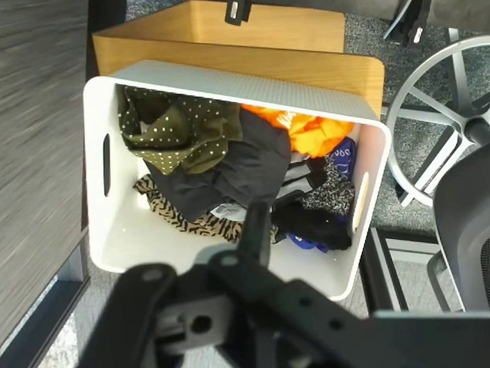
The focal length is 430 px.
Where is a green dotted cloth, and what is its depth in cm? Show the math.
Pixel: (178, 127)
Edges: (120, 125), (228, 142)
Apparent size = √((228 − 120)² + (142 − 125)²) = 109 px
Actual size ≈ 14.8 cm
Distance = focal length × actual size ÷ apparent size = 430 × 14.8 ÷ 109 = 58.4 cm
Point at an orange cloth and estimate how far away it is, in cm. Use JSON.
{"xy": [318, 133], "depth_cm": 65.1}
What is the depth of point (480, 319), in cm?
9.6
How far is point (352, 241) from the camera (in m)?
0.665
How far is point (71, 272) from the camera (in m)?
1.676
